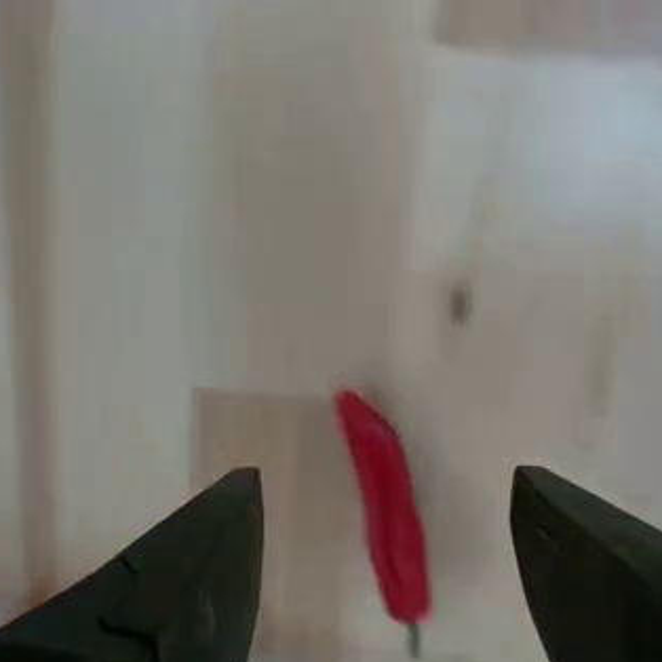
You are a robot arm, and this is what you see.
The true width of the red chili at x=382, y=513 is 0.012 meters.
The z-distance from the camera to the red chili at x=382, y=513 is 0.151 meters.
